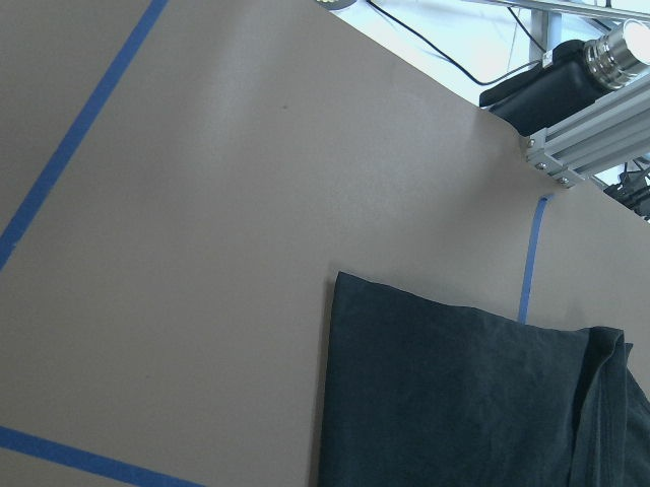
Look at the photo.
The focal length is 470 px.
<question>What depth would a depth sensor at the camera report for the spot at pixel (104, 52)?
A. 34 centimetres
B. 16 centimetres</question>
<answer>A</answer>
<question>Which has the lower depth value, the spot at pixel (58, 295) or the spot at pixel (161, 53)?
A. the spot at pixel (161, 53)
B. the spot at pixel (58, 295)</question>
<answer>B</answer>
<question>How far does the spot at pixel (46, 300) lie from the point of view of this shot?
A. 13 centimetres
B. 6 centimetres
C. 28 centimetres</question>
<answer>C</answer>
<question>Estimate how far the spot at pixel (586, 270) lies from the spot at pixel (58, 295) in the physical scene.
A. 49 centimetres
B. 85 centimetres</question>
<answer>A</answer>
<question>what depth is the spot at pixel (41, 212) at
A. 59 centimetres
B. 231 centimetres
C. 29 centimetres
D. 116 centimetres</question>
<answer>C</answer>
